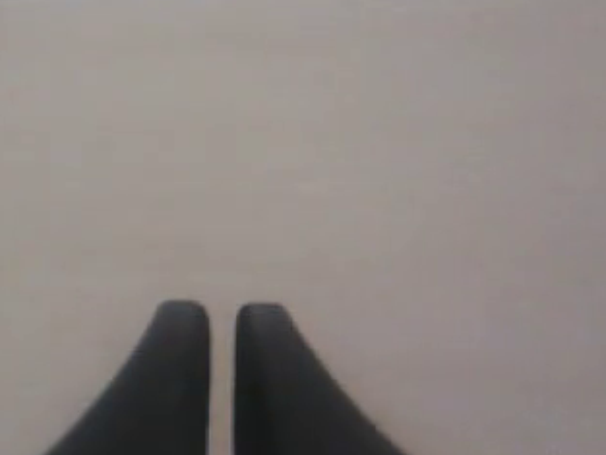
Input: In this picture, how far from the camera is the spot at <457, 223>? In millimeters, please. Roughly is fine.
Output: 437mm
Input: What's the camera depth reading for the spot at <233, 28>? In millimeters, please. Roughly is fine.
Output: 609mm
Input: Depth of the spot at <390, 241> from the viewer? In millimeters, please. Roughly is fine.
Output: 427mm
